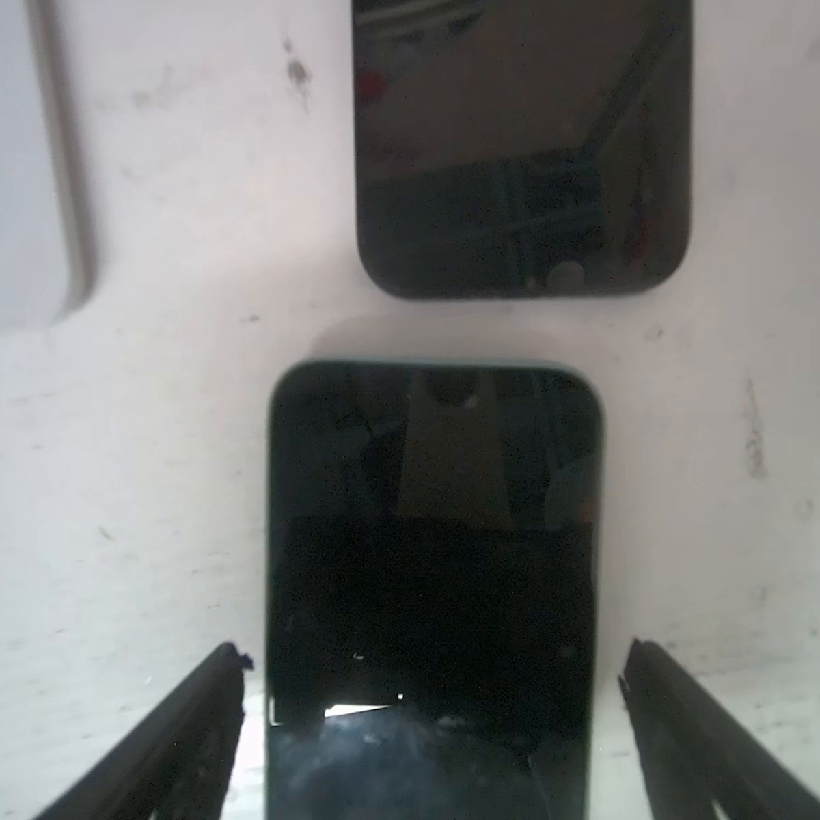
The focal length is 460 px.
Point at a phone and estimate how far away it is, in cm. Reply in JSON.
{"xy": [430, 644], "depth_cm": 10.1}
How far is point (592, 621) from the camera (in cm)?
10.0
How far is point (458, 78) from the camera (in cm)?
9.9
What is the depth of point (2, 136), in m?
0.103
